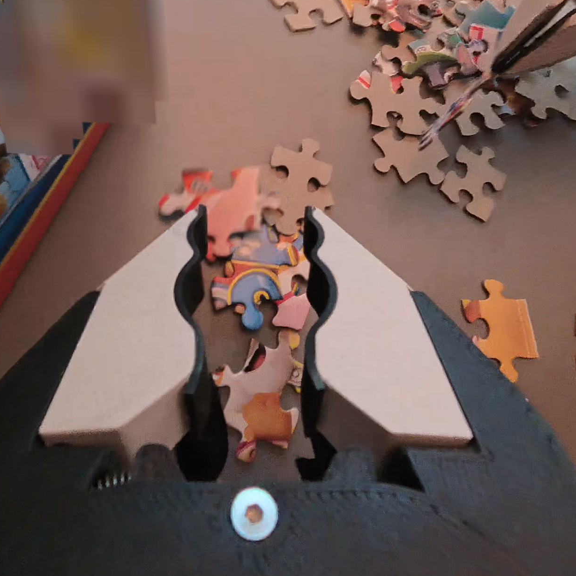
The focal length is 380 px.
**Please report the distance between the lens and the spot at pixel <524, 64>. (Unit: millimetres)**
About 161 millimetres.

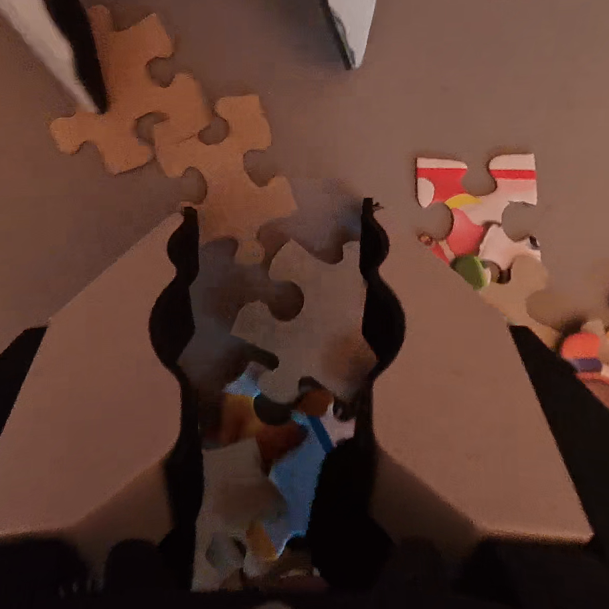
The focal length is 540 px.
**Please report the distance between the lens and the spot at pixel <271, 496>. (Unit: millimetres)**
About 153 millimetres.

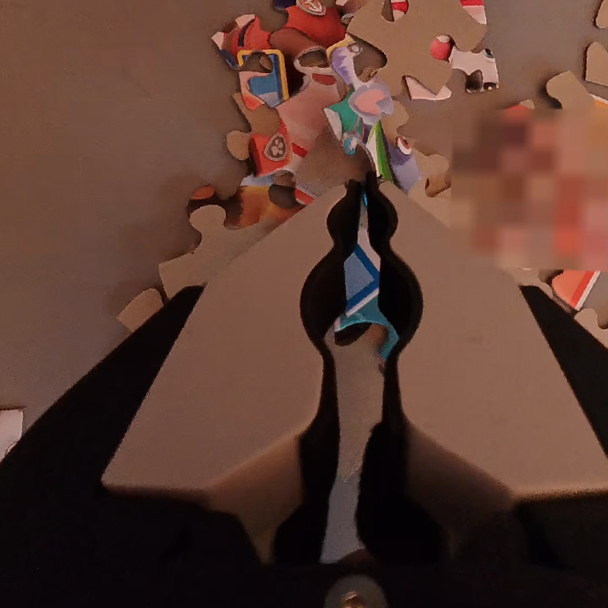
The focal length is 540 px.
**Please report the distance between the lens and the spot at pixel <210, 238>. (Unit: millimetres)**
About 180 millimetres.

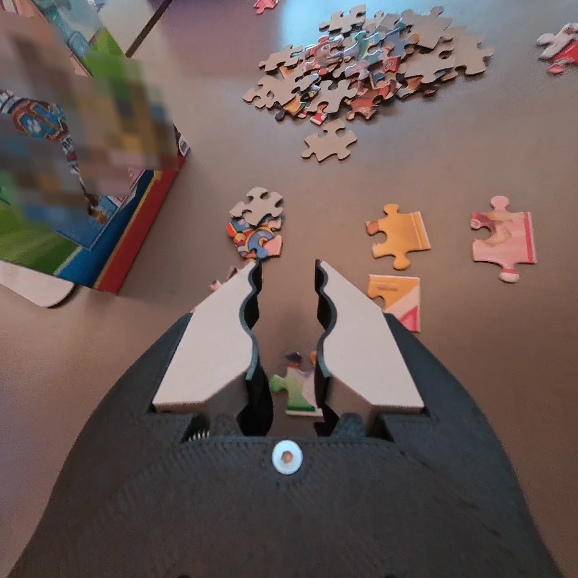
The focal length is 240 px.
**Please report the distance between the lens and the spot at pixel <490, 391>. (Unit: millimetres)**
About 142 millimetres.

